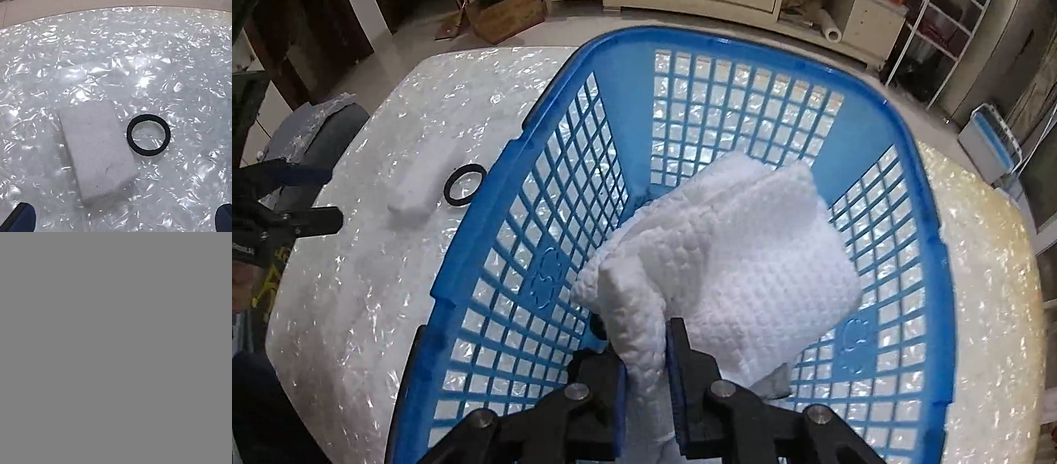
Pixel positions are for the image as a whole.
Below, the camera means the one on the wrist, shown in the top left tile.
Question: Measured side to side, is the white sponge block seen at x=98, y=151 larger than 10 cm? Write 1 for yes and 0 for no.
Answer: 0

